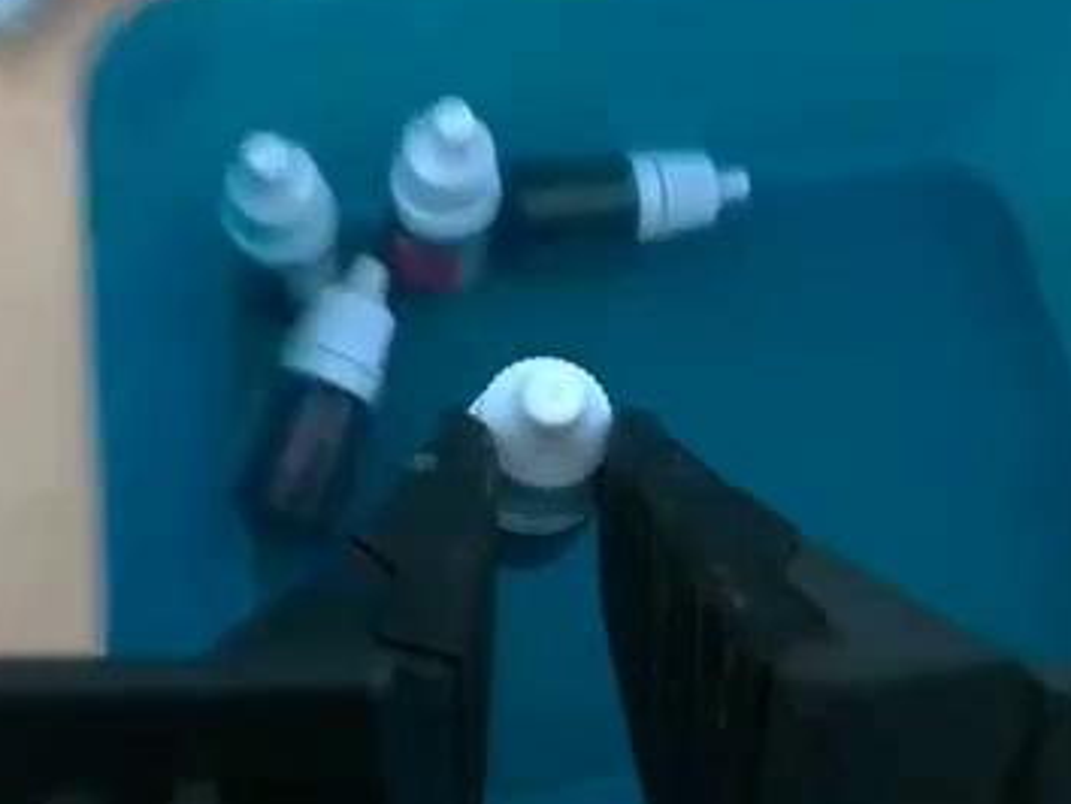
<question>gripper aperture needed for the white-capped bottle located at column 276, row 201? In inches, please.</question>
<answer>0.7</answer>
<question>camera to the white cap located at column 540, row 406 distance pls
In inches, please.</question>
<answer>3.9</answer>
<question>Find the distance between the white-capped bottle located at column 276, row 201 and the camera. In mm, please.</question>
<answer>147</answer>
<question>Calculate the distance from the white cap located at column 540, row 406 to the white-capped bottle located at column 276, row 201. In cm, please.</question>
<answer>6.5</answer>
